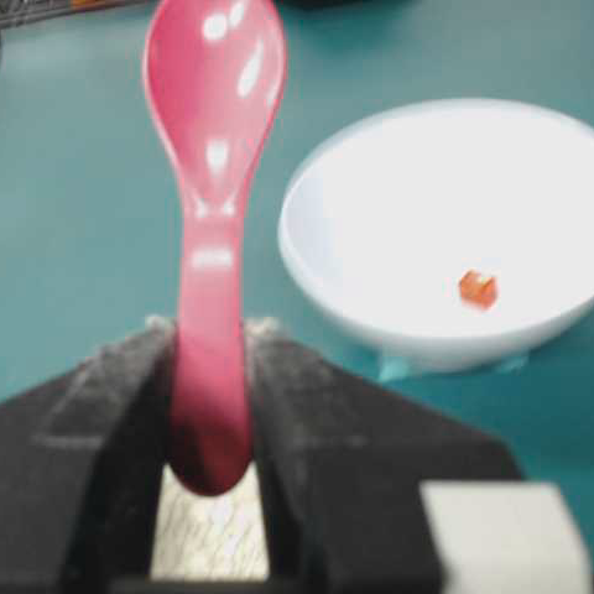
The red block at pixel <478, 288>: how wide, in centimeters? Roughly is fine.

2 cm

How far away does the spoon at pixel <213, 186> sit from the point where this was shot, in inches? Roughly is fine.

7 in

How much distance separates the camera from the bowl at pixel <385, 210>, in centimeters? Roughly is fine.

43 cm

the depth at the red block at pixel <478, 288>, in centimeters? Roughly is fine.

38 cm

